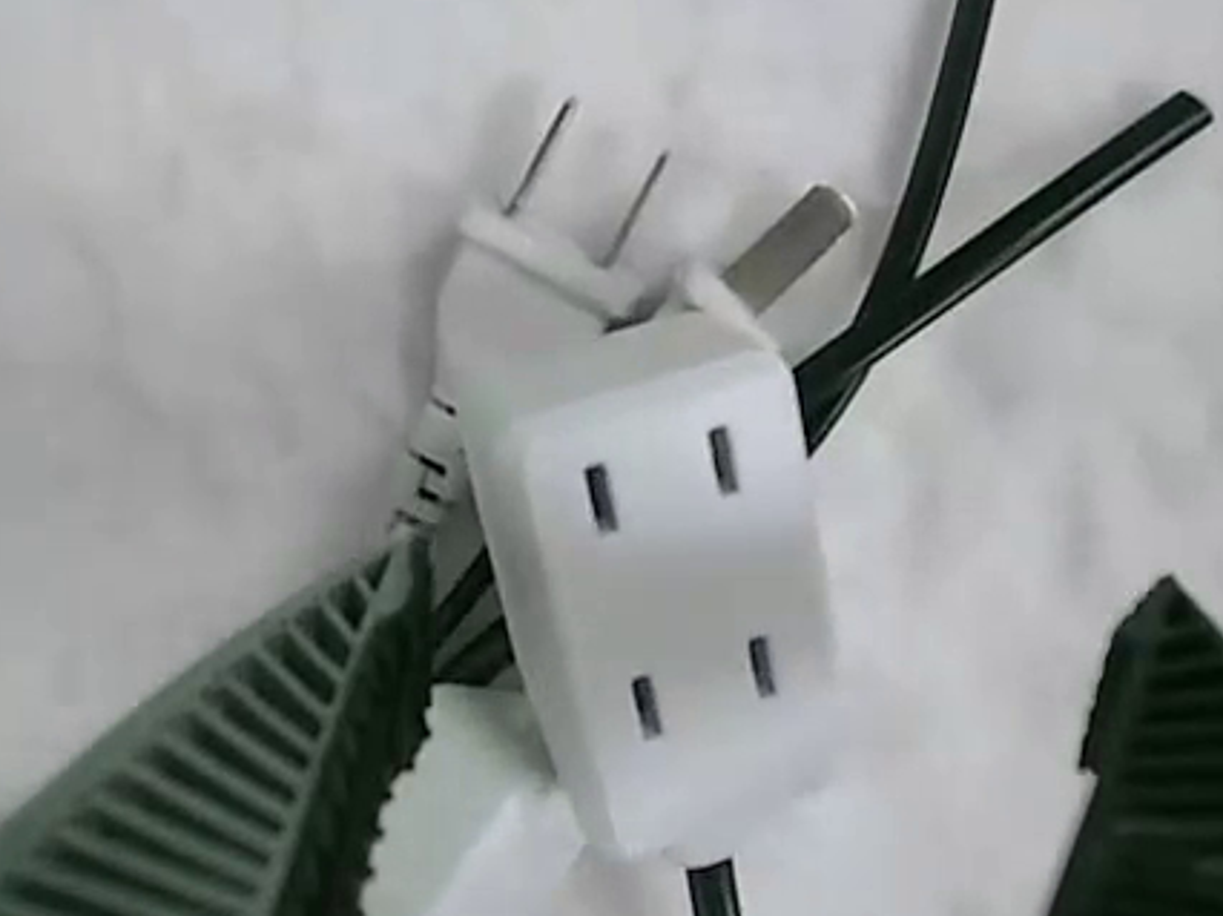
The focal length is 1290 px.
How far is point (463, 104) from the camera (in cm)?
16.0
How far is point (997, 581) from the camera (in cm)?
15.8
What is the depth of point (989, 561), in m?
0.16
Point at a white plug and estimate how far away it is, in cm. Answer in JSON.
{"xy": [635, 455], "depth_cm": 12.1}
